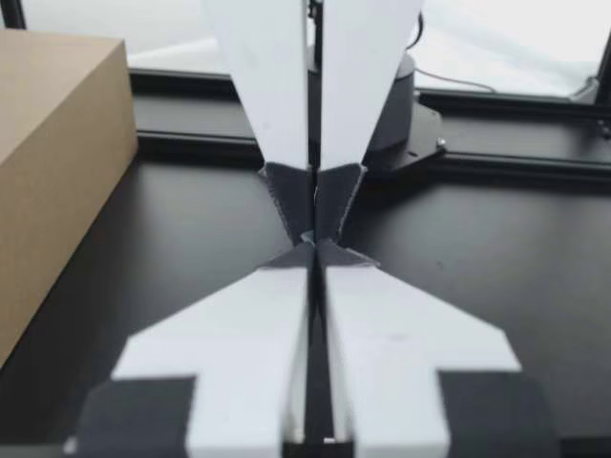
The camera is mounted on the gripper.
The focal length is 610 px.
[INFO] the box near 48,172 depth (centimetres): 44.5
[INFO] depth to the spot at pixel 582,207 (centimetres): 59.1
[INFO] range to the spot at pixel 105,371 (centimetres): 40.8
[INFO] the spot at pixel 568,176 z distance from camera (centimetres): 63.1
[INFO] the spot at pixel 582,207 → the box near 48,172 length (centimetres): 47.7
